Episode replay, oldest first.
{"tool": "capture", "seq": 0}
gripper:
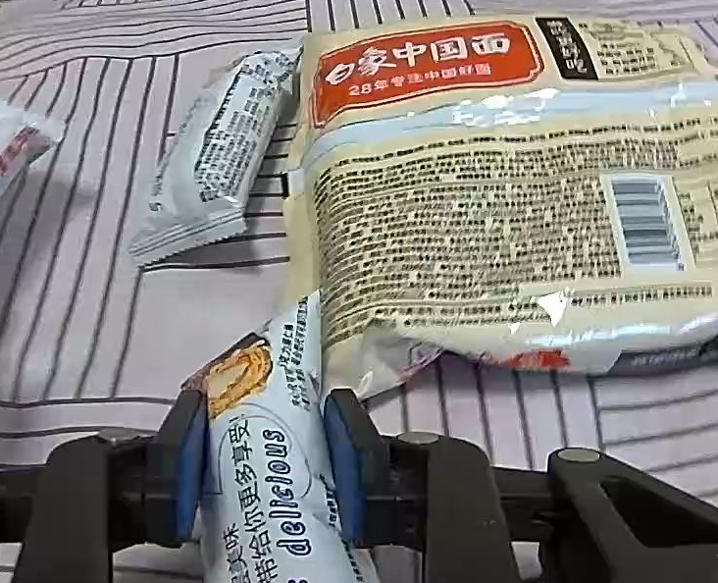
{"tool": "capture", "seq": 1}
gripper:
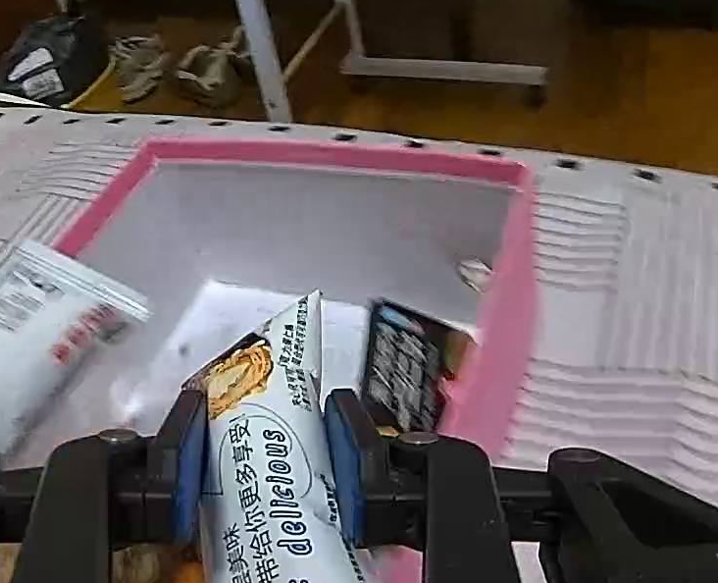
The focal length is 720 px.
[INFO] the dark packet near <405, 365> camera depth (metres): 0.35
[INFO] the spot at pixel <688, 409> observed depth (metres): 0.33
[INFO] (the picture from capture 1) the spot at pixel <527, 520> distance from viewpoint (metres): 0.09
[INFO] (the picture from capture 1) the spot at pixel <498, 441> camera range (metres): 0.32
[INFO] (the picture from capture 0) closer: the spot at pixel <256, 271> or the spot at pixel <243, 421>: spot at pixel <243, 421>
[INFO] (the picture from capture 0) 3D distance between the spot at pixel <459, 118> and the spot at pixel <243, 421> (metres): 0.12
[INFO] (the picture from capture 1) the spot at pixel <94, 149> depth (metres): 0.58
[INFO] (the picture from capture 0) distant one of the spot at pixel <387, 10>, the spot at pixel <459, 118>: spot at pixel <387, 10>
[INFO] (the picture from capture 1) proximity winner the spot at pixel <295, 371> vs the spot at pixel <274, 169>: spot at pixel <295, 371>
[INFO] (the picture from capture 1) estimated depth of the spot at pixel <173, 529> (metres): 0.09
